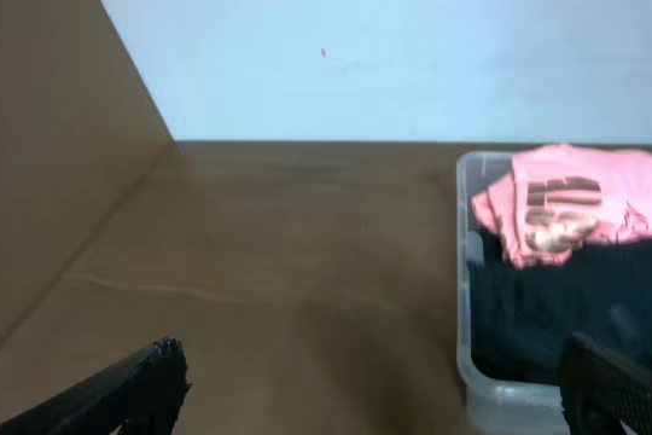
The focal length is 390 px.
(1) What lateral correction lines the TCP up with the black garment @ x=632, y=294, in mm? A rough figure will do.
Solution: 208 millimeters right
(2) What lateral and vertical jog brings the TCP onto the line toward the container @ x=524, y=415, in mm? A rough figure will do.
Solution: 141 millimeters right and 229 millimeters down
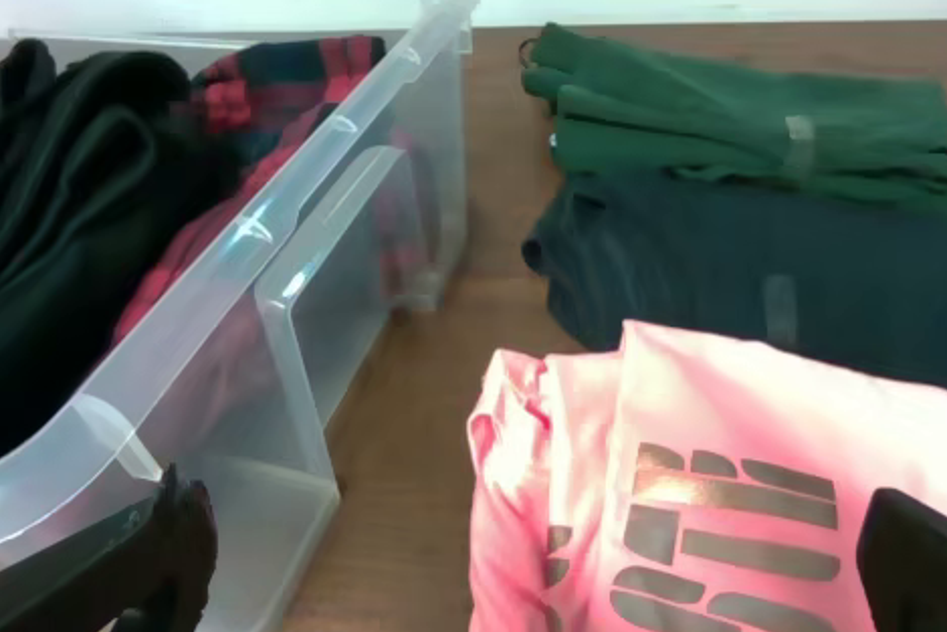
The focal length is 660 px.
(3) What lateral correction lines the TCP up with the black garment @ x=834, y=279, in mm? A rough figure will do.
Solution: 129 millimeters right
